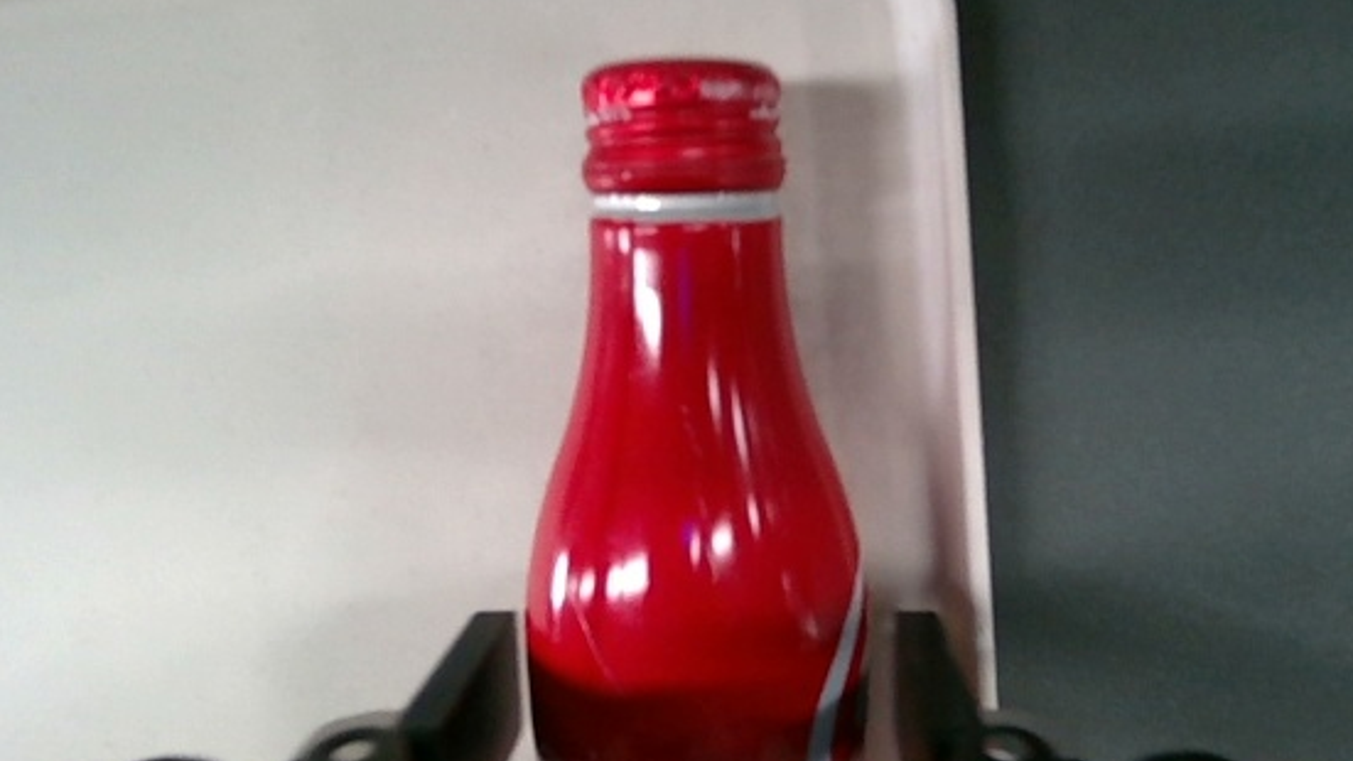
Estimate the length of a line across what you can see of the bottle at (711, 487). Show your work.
Real size ≈ 4.5 cm
Endpoints: (548, 487), (843, 487)
Apparent size = 843 - 548 = 295 px
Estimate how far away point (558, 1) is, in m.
0.178
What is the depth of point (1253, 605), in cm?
17.3
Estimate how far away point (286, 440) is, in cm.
19.7
